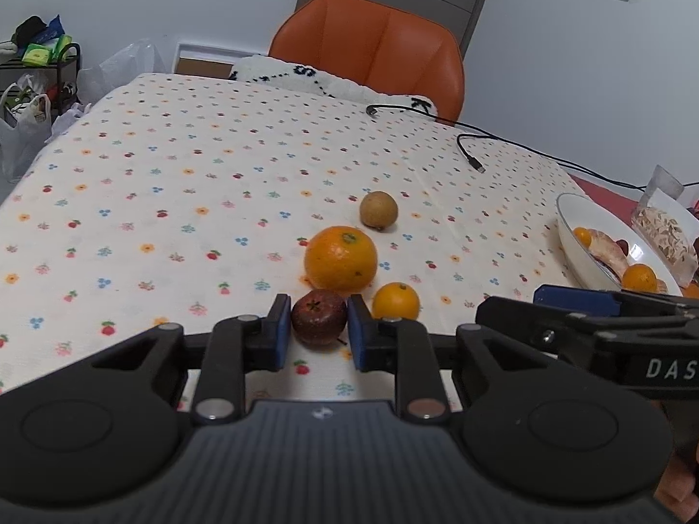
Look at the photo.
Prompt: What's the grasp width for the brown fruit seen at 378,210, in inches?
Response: 1.1 inches

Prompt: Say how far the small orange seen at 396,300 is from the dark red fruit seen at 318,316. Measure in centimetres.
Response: 5.0 centimetres

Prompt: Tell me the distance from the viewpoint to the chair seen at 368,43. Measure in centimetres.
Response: 83.4 centimetres

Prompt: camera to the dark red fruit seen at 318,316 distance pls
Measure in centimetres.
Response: 14.3 centimetres

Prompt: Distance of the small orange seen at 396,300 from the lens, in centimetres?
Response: 17.5 centimetres

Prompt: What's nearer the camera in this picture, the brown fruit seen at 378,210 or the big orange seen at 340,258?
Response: the big orange

